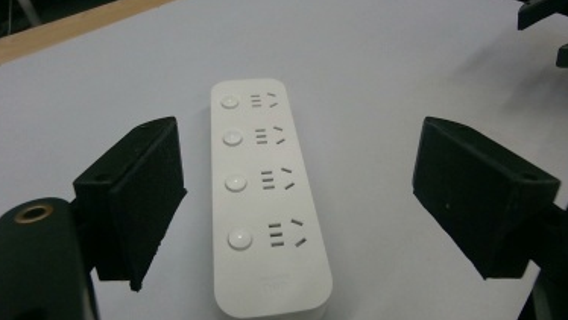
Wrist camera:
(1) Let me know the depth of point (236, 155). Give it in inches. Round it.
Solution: 10 in
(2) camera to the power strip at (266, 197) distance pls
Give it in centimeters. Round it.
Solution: 22 cm
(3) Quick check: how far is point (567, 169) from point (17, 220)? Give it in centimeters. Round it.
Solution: 37 cm
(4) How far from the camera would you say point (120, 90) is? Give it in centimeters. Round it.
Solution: 33 cm
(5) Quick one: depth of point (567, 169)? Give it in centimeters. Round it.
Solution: 29 cm
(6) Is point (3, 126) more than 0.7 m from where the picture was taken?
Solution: no
